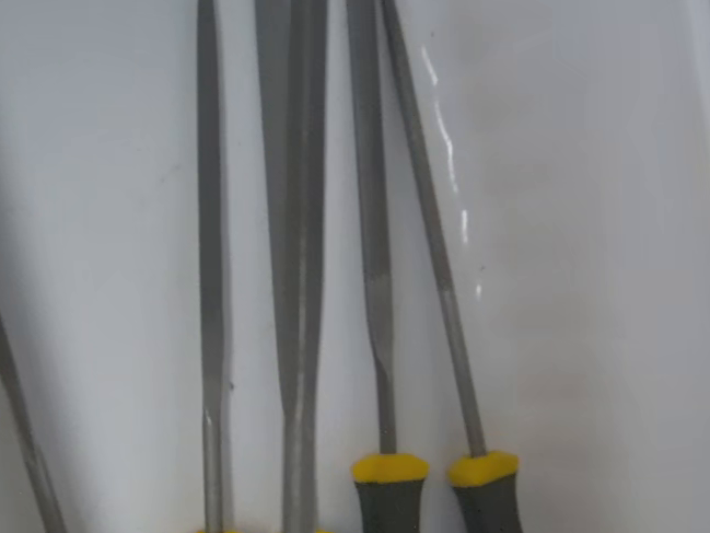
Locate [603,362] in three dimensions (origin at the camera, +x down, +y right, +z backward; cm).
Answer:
(2.1, 5.4, -16.6)

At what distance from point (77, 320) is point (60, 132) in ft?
0.116

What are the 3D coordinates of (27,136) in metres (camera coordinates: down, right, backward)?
(-0.023, -0.066, -0.148)

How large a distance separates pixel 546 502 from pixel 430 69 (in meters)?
0.103

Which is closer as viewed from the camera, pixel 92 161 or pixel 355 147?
pixel 92 161

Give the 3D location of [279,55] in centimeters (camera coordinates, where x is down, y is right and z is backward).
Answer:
(-4.3, -1.8, -17.3)

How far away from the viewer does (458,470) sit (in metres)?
0.169

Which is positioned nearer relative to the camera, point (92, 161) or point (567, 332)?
point (92, 161)

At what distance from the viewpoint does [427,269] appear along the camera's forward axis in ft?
0.604

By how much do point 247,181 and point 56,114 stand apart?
0.042 m

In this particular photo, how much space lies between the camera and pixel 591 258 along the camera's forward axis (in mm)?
167

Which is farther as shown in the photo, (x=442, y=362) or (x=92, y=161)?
(x=442, y=362)

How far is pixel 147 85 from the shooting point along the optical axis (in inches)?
6.30

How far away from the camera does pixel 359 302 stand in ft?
0.573

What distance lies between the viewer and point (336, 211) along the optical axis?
0.175 m

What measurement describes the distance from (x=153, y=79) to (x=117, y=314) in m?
0.047

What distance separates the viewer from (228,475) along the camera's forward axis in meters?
0.155

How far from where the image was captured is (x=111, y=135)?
155 mm

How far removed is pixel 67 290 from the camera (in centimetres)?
14.6

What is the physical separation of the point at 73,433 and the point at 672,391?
0.122 meters

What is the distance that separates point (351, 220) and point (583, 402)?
66 millimetres
